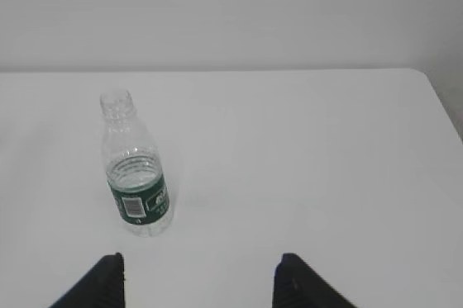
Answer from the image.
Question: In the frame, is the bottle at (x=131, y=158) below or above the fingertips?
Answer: The bottle at (x=131, y=158) appears above the fingertips in the frame.

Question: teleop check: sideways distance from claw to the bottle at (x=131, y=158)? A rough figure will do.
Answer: Lining my fingers up with the bottle at (x=131, y=158) takes a sideways move of 6 centimetres to the left.

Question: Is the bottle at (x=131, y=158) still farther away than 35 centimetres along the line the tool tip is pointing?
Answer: nope

